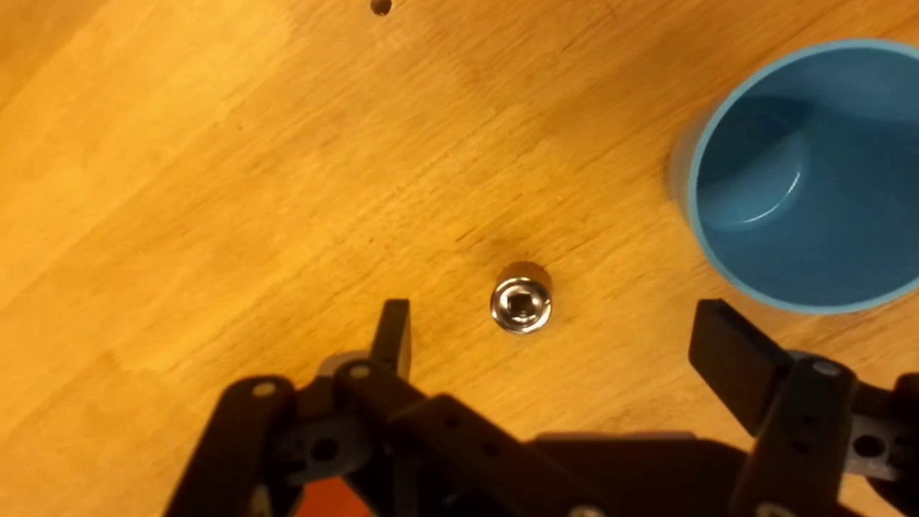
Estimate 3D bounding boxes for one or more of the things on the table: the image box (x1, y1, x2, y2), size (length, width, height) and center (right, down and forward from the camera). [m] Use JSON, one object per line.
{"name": "silver metal socket", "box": [490, 262, 552, 335], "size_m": [0.027, 0.025, 0.028], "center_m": [0.030, 0.017, 0.244]}

